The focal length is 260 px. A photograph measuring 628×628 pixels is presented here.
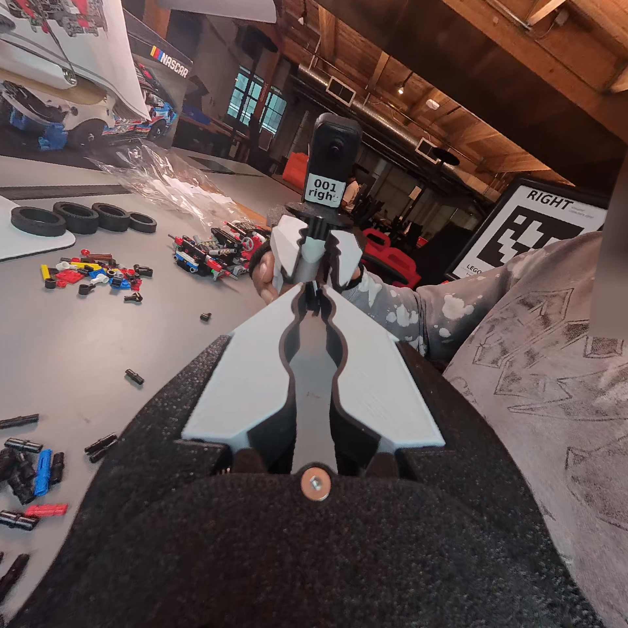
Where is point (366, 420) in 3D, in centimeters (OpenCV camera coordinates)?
(1.3, 2.7, 6.8)

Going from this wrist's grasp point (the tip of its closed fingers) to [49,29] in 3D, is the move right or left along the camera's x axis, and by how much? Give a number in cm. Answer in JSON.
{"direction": "left", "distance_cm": 21.8}

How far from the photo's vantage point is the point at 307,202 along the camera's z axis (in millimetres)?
293

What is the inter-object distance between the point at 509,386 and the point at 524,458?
0.067m

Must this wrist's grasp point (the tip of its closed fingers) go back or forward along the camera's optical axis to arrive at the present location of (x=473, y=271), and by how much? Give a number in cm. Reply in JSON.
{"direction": "forward", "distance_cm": 58.0}

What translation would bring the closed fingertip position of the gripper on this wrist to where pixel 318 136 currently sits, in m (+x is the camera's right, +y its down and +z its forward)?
(0.004, -0.148, 0.088)

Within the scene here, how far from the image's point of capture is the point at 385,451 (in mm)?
62

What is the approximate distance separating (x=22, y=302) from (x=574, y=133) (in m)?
5.095

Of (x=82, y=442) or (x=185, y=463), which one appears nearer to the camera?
(x=185, y=463)

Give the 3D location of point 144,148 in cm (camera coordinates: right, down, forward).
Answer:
(-34.9, -34.0, 54.2)

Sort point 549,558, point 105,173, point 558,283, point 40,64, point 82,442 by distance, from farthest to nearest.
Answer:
point 105,173 → point 558,283 → point 40,64 → point 82,442 → point 549,558

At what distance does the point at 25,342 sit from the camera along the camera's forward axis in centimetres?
19.7

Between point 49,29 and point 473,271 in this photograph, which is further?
point 473,271

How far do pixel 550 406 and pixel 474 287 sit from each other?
20.7cm

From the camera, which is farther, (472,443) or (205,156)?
(205,156)

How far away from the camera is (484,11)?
2.760 metres

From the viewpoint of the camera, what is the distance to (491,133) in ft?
15.028

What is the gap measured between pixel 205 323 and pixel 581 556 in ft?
1.199

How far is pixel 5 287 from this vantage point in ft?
0.741

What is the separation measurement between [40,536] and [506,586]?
197 mm

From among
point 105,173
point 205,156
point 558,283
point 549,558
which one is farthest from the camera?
point 205,156

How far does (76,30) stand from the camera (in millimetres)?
238

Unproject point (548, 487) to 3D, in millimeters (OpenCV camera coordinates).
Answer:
(177, 131, 199)

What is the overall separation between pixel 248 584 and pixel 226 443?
0.090 feet

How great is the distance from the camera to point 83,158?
491mm

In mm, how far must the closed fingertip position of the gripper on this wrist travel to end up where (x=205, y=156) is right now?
1238

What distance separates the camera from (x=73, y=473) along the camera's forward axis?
0.499ft
